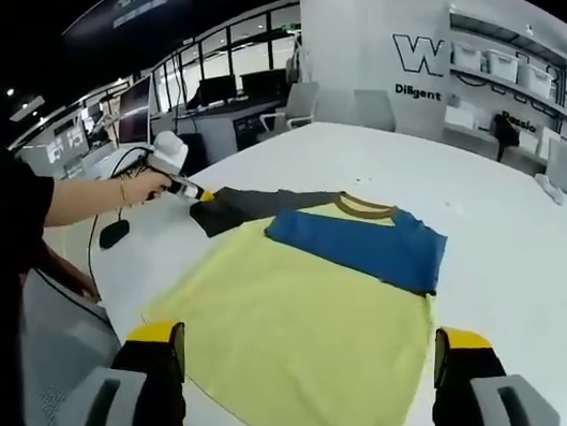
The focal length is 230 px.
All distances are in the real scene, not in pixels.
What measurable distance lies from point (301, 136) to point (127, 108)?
72.6 cm

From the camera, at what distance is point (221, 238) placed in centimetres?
40.7

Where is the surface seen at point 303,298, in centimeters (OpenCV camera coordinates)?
(2.5, 11.2, 28.0)

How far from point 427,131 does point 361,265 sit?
2480mm

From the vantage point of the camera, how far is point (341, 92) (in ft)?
7.589

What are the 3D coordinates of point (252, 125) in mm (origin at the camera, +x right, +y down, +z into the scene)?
(-334, -911, 2209)

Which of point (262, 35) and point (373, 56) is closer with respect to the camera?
point (373, 56)

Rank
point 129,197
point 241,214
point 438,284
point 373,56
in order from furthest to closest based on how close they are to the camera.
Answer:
point 373,56 > point 241,214 > point 129,197 > point 438,284

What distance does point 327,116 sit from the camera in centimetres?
253.7

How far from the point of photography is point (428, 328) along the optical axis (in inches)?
8.16

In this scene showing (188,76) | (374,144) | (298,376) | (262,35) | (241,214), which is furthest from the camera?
(188,76)

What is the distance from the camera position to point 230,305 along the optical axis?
0.282 meters

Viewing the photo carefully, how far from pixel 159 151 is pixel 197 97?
2.593 m

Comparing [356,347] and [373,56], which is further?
[373,56]

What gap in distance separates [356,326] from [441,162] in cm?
67.7

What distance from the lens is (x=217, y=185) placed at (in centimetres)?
60.8

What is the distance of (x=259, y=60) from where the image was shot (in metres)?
3.191

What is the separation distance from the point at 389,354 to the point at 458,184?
543 mm

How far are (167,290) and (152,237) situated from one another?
0.177 meters

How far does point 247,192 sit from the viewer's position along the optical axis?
0.539m

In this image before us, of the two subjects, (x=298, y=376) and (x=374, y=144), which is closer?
(x=298, y=376)

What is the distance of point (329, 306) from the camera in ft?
0.868

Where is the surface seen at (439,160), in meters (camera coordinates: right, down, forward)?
(0.542, -0.194, 0.639)
